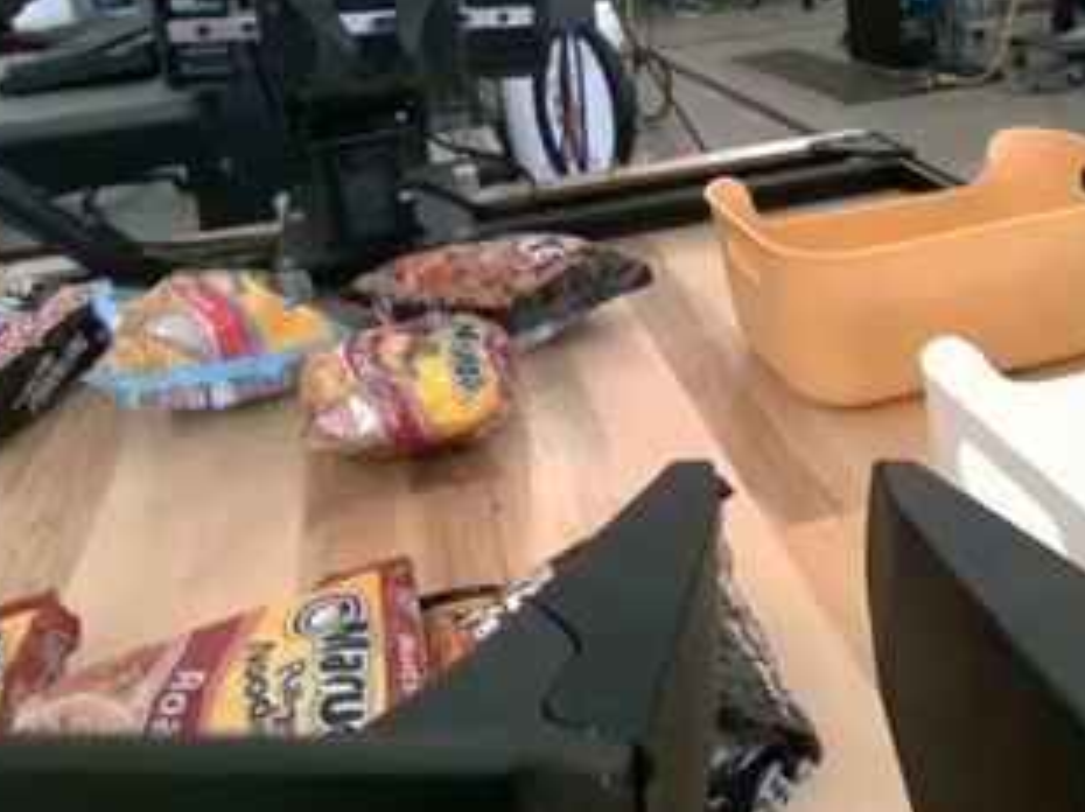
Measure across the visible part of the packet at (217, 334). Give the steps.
Physical span ≈ 7.5 cm
Edge pixels: (217, 271), (217, 407)
Span in the image = 407 - 271 = 136 px
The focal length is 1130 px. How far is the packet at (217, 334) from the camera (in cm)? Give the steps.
Distance from the camera = focal length × physical span / span in the image = 1130 × 7.5 / 136 = 62.3 cm
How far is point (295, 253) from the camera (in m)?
0.727
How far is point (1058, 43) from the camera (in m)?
4.306
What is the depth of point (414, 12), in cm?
54.9
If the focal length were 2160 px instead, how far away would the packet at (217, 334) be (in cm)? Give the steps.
Distance from the camera = focal length × physical span / span in the image = 2160 × 7.5 / 136 = 119.1 cm
